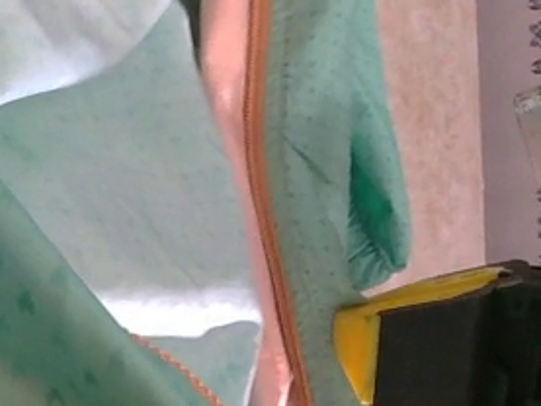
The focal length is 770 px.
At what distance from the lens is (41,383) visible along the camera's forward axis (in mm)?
92

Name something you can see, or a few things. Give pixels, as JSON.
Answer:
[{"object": "zipper", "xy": [262, 248]}]

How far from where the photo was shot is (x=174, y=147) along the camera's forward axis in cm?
21.2

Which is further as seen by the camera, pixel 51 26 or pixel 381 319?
pixel 381 319

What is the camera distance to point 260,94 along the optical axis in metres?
0.271

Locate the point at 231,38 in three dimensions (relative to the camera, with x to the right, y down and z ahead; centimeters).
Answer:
(-1.3, -5.4, 26.1)

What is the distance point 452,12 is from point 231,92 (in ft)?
1.329

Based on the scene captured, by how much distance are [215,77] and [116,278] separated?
9.8 centimetres

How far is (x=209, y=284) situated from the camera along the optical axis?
201 mm

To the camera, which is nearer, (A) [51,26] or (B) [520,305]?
(A) [51,26]

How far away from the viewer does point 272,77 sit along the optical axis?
0.898 ft

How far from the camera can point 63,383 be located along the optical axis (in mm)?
91

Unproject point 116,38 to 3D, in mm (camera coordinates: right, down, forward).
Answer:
(-36, -38, 185)

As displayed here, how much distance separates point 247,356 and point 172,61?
0.086 meters

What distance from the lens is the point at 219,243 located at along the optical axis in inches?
8.34

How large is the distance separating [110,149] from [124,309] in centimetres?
4.1

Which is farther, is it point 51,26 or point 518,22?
point 518,22

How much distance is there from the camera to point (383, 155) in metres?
0.352
